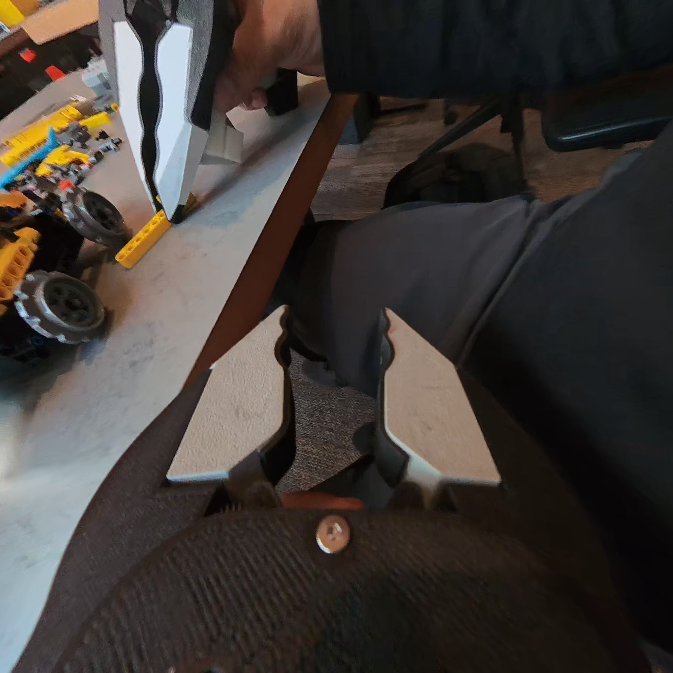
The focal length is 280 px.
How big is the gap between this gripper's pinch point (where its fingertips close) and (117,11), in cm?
21.1

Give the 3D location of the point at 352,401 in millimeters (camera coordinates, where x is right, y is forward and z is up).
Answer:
(45, 813, -186)

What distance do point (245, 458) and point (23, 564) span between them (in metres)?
0.12

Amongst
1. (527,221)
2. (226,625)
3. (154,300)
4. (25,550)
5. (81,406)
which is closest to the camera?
(226,625)

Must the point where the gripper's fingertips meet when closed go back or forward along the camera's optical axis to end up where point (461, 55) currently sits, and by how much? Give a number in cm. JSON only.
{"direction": "forward", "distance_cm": 4.8}

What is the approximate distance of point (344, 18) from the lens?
185 mm

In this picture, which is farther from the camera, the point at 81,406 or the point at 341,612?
the point at 81,406

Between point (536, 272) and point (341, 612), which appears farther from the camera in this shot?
point (536, 272)

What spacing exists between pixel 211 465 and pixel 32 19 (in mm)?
981

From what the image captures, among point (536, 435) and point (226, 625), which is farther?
point (536, 435)

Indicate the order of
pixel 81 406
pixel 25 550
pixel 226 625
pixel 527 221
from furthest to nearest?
1. pixel 527 221
2. pixel 81 406
3. pixel 25 550
4. pixel 226 625

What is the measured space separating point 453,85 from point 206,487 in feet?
0.98

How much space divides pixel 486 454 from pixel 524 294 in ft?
0.33

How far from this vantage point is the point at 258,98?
207 mm

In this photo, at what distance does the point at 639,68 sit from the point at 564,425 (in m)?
0.27

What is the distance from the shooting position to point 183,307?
159mm

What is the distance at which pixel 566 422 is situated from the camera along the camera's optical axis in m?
0.11

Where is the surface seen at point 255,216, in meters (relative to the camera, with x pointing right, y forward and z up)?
(-0.052, 0.182, 0.078)

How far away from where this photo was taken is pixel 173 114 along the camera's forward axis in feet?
0.53

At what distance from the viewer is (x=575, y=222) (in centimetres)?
14.6

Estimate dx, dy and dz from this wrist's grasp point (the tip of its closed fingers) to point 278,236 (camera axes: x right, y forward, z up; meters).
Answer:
(-0.038, 0.035, 0.051)

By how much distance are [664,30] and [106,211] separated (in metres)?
0.38

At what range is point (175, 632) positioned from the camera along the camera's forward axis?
4.0 centimetres

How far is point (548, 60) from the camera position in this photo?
7.80 inches

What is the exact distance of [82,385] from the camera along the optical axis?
0.491 ft

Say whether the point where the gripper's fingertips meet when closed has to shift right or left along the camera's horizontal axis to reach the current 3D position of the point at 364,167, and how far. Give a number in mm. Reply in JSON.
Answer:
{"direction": "right", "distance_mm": 131}

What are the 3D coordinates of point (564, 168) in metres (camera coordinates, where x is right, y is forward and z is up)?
(0.815, 1.009, 0.602)
